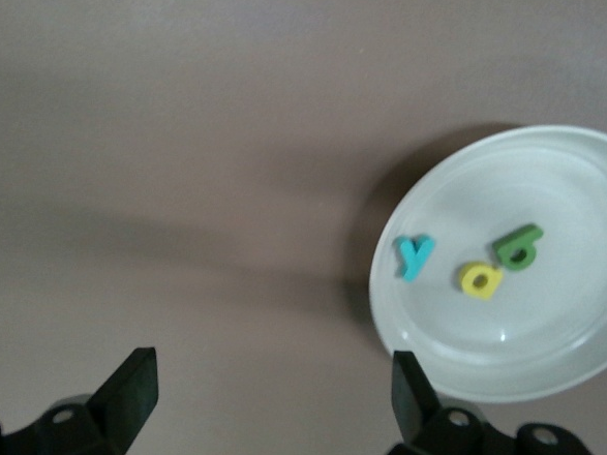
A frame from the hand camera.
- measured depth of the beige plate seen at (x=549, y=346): 295 mm
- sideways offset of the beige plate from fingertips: Right 194 mm
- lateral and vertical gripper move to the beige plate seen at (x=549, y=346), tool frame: Right 194 mm / down 54 mm
